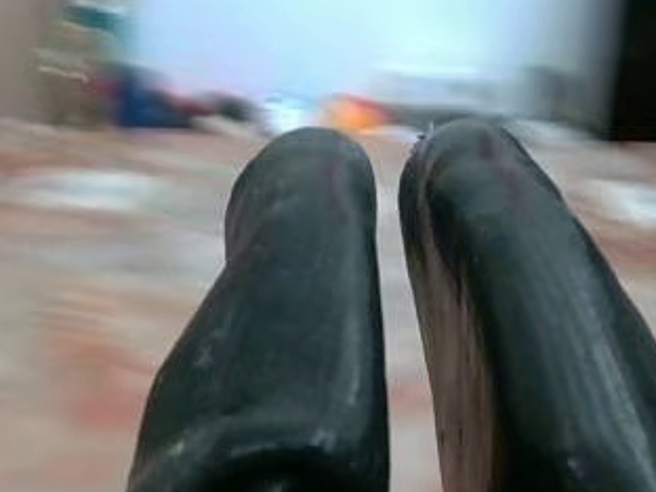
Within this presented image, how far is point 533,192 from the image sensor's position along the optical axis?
3.05 inches

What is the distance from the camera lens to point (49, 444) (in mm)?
427

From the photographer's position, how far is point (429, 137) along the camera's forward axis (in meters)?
0.10

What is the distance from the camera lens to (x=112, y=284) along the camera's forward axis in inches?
24.76

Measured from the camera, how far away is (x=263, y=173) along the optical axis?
0.301 ft

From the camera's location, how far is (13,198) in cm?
84.5

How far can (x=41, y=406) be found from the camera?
462 mm

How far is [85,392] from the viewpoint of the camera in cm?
47.7
